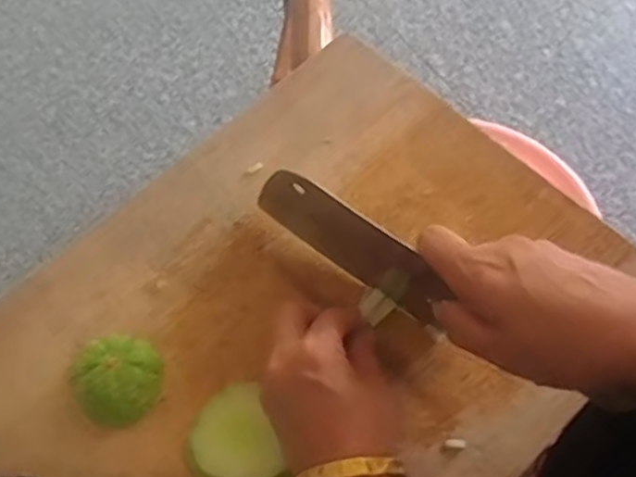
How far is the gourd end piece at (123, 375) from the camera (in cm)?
41.3
